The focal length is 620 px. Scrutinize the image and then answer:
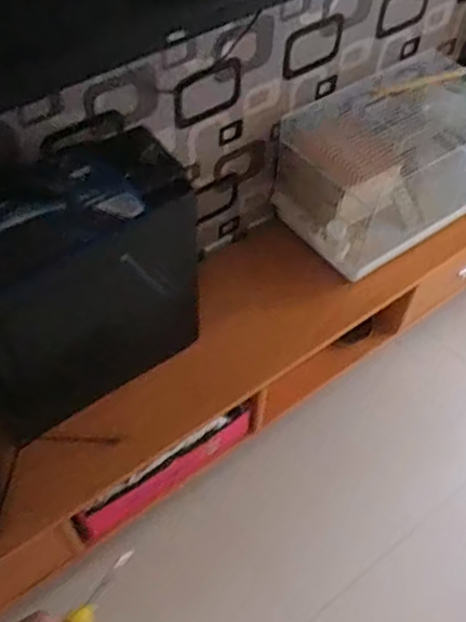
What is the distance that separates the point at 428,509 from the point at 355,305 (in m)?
0.55

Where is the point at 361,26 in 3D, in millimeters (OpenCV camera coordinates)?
(271, -600, 1362)

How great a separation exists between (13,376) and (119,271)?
11.89 inches

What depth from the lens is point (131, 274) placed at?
3.596 feet

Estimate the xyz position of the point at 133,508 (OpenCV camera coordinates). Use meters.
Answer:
(-0.220, 0.436, 1.340)

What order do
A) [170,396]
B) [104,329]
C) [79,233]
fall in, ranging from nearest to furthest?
[79,233] < [104,329] < [170,396]

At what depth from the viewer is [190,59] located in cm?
112.5

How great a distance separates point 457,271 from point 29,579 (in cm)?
127.4

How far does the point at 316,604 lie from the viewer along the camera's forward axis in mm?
1368

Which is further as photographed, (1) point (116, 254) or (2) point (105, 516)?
(2) point (105, 516)

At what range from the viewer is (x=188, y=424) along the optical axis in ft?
4.32

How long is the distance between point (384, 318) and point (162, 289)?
0.69 m

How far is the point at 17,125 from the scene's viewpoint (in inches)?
39.34

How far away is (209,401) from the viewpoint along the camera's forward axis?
1.33 m

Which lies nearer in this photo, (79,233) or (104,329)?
(79,233)

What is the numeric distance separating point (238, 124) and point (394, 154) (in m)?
0.52

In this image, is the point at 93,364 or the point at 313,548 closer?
the point at 93,364

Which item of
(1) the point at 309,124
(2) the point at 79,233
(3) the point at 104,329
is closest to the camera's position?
(2) the point at 79,233

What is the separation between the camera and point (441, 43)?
1591mm

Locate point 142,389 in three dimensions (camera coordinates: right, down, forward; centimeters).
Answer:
(-19.8, 17.1, 133.0)

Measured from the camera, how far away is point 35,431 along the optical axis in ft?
4.20

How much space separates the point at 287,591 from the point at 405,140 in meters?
1.16

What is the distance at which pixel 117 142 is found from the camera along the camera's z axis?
1155mm
